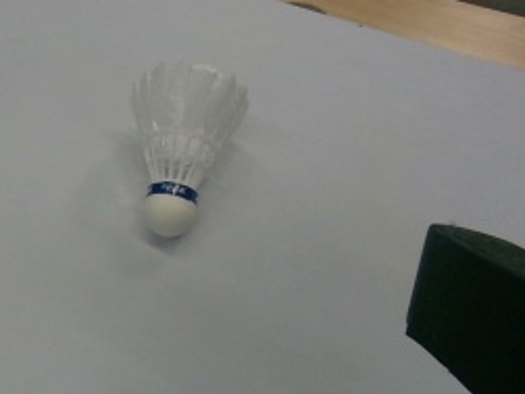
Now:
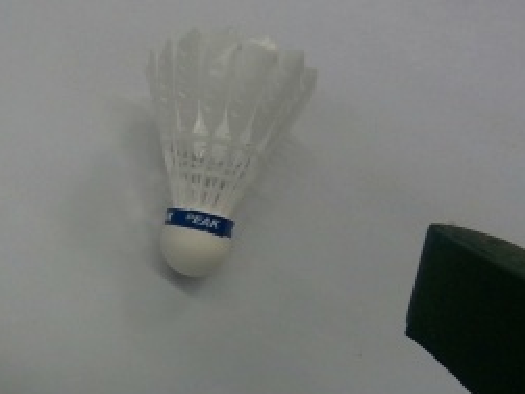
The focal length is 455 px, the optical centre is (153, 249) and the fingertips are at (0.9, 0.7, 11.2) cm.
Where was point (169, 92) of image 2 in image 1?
[146, 105]
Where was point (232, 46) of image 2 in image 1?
[186, 69]
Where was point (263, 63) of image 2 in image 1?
[207, 79]
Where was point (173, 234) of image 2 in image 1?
[152, 201]
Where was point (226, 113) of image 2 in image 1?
[184, 114]
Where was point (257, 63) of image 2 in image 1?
[203, 79]
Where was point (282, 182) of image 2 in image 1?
[234, 176]
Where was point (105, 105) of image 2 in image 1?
[100, 133]
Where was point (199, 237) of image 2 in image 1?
[172, 201]
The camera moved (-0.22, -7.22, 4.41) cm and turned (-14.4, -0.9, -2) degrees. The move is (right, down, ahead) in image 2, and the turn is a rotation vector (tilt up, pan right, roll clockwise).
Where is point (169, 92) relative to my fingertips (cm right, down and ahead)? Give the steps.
In image 1: (146, 105)
Lens distortion: small
Without the rotation = (146, 105) rotated by (14.4, 0.9, 2) degrees = (161, -35)
Shift in y = -35 − 92 = -127 px
Pixels from centre = -35 − 249 = -284 px
Depth = (focal length × move down − pixels from centre × move ahead) / shift = (455 × (-7.22) − (-284) × 4.41) / (-127) = (-3285.1 − (-1252.44)) / (-127) = -2032.66 / (-127) = 16.0 cm
Right of the camera = (x − centre x) × depth / focal length = (169 − 153) × 16.0 / 455 = 0.6 cm
Down from the camera = (y − centre y) × depth / focal length = (92 − 249) × 16.0 / 455 = -5.5 cm
Offset = (right, down, depth) − fingertips = (0.6, -5.5, 16.0) − (0.9, 0.7, 11.2) = (-0.3, -6.2, 4.8) cm
Between the fingers? no
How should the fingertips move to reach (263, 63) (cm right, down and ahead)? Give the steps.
In image 1: (207, 79)
Lens distortion: small
Without the rotation = (207, 79) rotated by (14.4, 0.9, 2) degrees = (231, -66)
Shift in y = -66 − 63 = -129 px
Pixels from centre = -66 − 249 = -315 px
Depth = (focal length × move down − pixels from centre × move ahead) / shift = (455 × (-7.22) − (-315) × 4.41) / (-129) = (-3285.1 − (-1389.15)) / (-129) = -1895.95 / (-129) = 14.7 cm
Right of the camera = (x − centre x) × depth / focal length = (263 − 153) × 14.7 / 455 = 3.6 cm
Down from the camera = (y − centre y) × depth / focal length = (63 − 249) × 14.7 / 455 = -6.0 cm
Offset = (right, down, depth) − fingertips = (3.6, -6.0, 14.7) − (0.9, 0.7, 11.2) = (2.7, -6.7, 3.5) cm
Between the fingers? no
